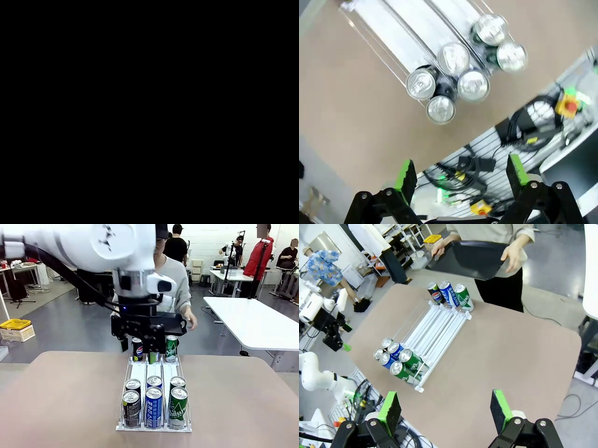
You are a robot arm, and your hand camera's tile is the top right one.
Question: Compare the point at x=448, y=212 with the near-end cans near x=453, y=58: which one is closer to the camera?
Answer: The near-end cans near x=453, y=58.

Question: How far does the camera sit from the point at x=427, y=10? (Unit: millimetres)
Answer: 339mm.

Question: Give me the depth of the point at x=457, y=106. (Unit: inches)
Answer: 17in.

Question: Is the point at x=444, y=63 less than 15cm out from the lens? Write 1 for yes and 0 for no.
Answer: 0

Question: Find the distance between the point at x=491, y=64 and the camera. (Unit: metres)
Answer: 0.38m.

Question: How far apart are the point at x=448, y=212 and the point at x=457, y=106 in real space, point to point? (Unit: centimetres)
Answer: 49cm.

